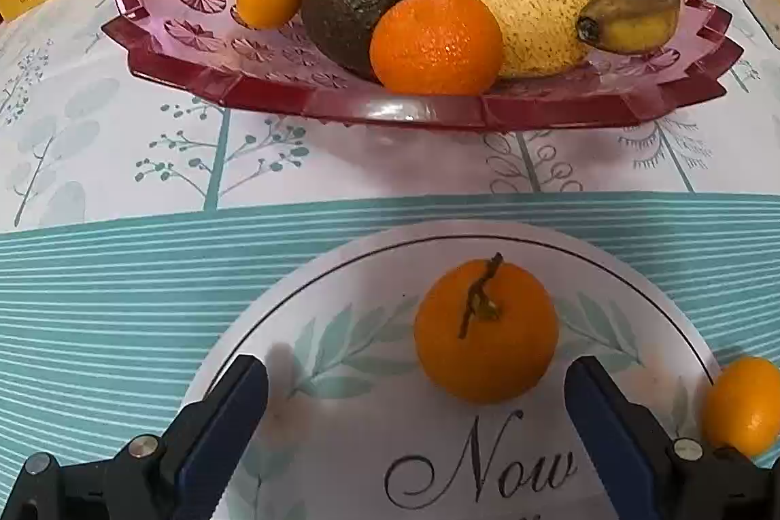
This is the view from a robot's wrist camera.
**If this photo were mirrored left-to-right, would the dark pebbly avocado seen at <356, 3> then appear to the right of the stemmed mandarin seen at <487, 331>?**
yes

**After the wrist spins the camera 360 degrees about its viewing axis, where does the speckled pear seen at <533, 7> appear, right or left?**
right

**Listing them left to right as the camera sees them, which should I name first, the dark pebbly avocado seen at <356, 3> or the speckled pear seen at <533, 7>?**
the dark pebbly avocado

**Using clock directions with 12 straight ahead, is the pink faceted fruit bowl seen at <251, 88> nearer 3 o'clock or 9 o'clock for someone in front of the camera facing it?**
3 o'clock

